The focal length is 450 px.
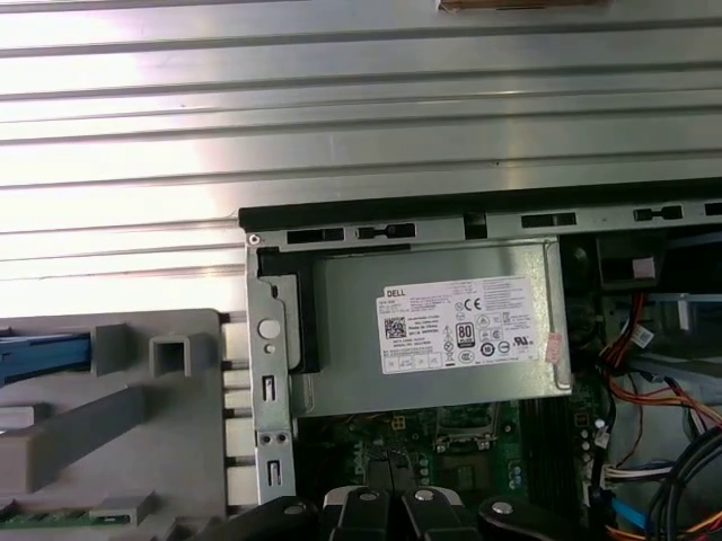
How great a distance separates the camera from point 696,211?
21.4 cm

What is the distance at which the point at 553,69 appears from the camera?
0.387 meters

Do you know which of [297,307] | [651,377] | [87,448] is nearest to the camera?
[297,307]

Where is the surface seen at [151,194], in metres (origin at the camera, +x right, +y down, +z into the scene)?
(-0.177, -0.069, 0.375)

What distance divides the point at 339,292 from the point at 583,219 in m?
0.123

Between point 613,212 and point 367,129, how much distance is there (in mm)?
226

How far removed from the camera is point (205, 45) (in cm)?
38.1

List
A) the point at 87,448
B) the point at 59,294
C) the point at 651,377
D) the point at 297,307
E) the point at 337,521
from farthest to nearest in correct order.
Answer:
the point at 59,294
the point at 651,377
the point at 87,448
the point at 297,307
the point at 337,521

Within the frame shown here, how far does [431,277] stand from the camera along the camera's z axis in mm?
219

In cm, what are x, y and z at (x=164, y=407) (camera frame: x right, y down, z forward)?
(-16.0, 10.7, 36.0)

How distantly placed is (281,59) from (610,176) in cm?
30.3

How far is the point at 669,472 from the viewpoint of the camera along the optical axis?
0.297 meters

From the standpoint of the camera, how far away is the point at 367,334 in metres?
0.217

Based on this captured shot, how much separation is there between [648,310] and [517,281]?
21.9 centimetres

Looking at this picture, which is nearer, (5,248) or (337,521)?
(337,521)

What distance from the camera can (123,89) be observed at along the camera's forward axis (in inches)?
14.91

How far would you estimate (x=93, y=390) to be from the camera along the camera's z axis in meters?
0.358

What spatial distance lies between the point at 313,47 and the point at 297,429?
12.66 inches

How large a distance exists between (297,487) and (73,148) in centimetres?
34.5

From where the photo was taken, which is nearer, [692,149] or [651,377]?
[651,377]

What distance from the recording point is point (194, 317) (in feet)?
1.200

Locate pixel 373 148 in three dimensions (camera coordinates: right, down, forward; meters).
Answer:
(0.011, -0.109, 0.381)
